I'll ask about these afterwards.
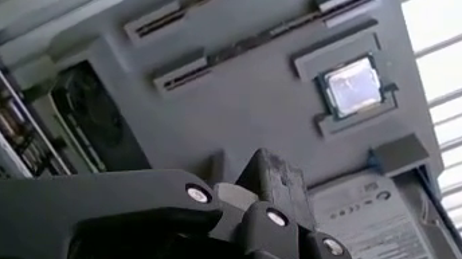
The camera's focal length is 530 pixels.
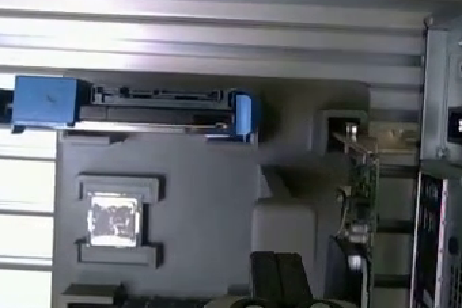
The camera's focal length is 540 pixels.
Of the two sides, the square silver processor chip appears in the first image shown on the right.
